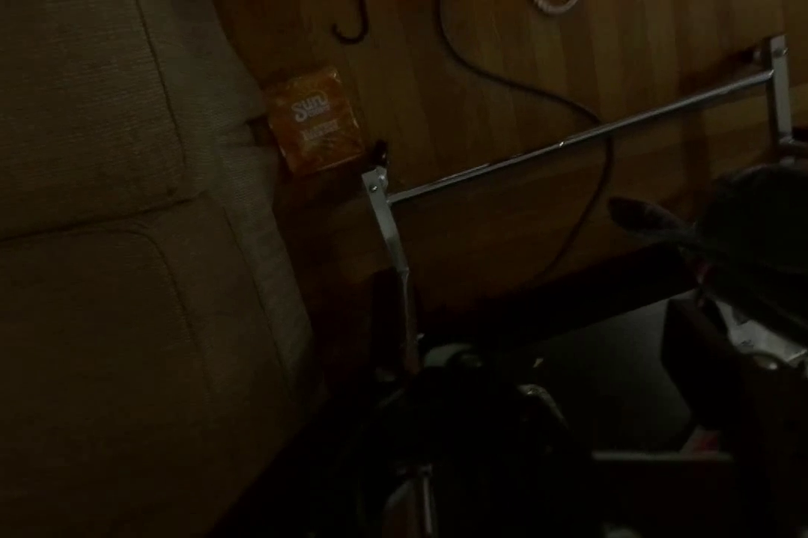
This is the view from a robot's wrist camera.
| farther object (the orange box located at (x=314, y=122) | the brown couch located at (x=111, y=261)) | the orange box |
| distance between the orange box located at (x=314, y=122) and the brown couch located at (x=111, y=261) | 50 centimetres |
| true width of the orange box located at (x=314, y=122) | 14 centimetres |
